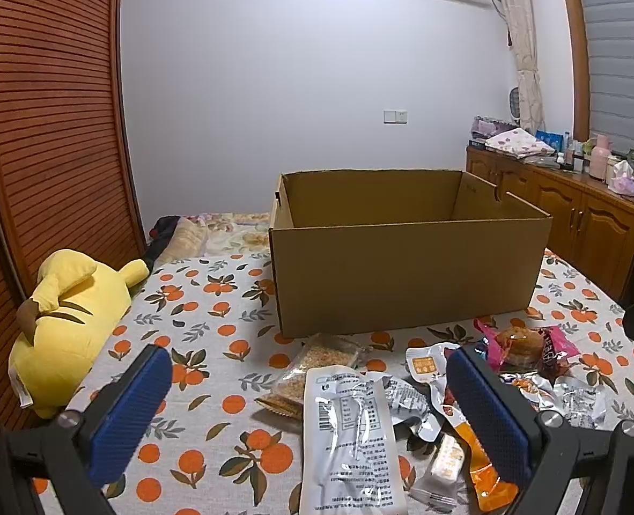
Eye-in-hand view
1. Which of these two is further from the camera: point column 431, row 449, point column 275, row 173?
Point column 275, row 173.
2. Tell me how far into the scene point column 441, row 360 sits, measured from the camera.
0.27 metres.
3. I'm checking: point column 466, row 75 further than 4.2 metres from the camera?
Nope.
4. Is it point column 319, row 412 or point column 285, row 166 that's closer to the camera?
Point column 319, row 412.
